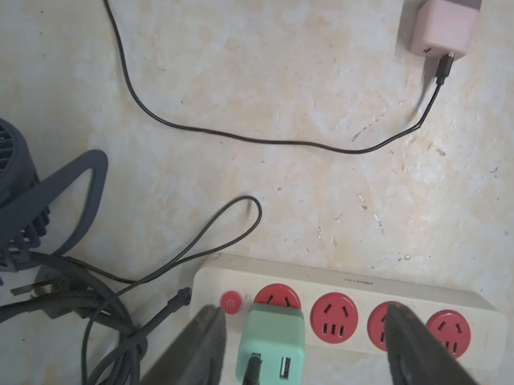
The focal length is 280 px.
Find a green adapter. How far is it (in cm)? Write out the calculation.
Pixel: (271, 344)
Edges: (240, 342), (305, 352)
Span in the image = √((305 - 240)² + (352 - 342)²) = 66 px
Real span ≈ 3.9 cm
Depth = focal length · real span / span in the image = 280 · 3.9 / 66 = 16.5 cm
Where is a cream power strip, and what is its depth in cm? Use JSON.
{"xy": [363, 282], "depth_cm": 22.8}
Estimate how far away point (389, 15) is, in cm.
23.4
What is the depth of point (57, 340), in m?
0.232
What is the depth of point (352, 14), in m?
0.233
